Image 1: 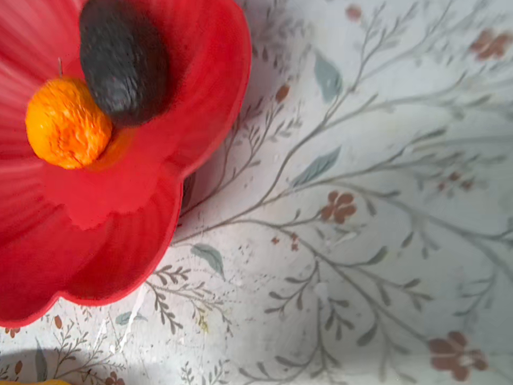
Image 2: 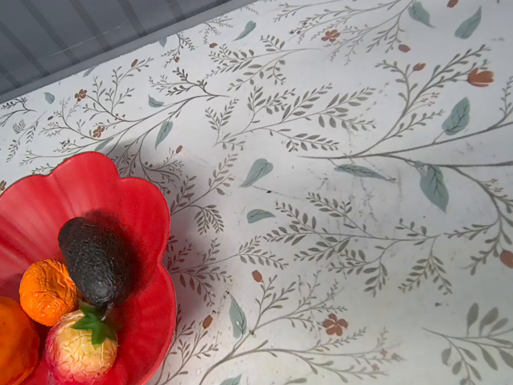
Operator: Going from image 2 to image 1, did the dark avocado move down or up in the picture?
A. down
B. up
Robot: B. up
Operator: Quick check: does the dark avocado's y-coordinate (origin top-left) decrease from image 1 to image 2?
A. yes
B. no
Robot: B. no
